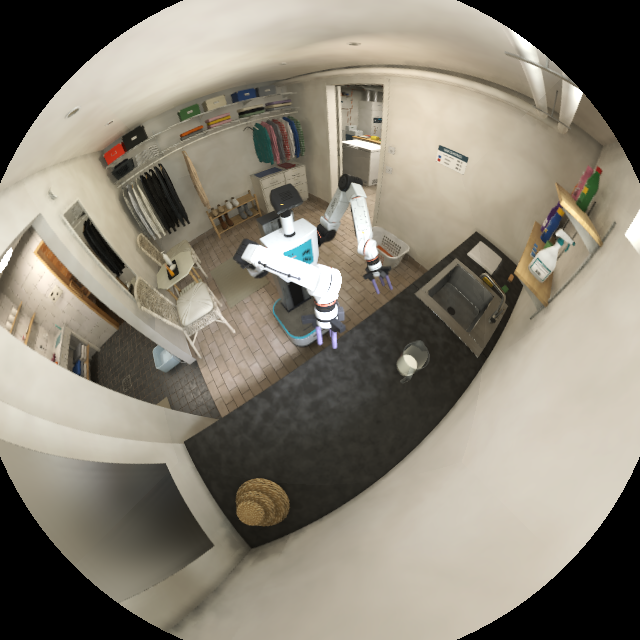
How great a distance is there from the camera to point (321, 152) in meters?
2.41

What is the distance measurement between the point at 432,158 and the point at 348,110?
5.41 metres

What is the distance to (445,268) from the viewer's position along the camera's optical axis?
119.5 centimetres

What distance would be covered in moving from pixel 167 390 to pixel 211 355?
70.7cm

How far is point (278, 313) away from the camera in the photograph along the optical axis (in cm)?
190.2

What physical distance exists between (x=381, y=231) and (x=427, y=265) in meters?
0.74

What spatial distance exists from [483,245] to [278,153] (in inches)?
108.03

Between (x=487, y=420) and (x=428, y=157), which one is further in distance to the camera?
(x=428, y=157)

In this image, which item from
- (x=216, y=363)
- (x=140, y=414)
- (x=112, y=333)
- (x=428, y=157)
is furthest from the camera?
(x=112, y=333)

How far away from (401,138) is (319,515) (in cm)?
283.5

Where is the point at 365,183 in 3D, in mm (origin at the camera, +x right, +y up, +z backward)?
(923, 2768, -3564)

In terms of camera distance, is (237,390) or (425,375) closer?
(425,375)

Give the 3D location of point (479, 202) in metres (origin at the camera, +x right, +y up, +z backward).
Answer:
(1.373, 1.012, -1.234)

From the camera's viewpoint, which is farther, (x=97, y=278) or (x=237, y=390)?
(x=237, y=390)

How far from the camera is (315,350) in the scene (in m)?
1.98

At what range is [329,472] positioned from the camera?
70.8 centimetres

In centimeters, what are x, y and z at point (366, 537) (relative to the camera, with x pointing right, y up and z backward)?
(11.8, -55.4, -31.7)

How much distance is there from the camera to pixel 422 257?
2.24 metres

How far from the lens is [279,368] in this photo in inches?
75.16

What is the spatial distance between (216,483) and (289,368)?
4.200 ft

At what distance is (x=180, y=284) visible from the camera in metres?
2.58

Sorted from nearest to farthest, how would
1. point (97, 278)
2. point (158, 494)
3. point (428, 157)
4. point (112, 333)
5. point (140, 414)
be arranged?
point (158, 494) < point (140, 414) < point (97, 278) < point (428, 157) < point (112, 333)

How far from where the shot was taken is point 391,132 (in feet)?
4.68
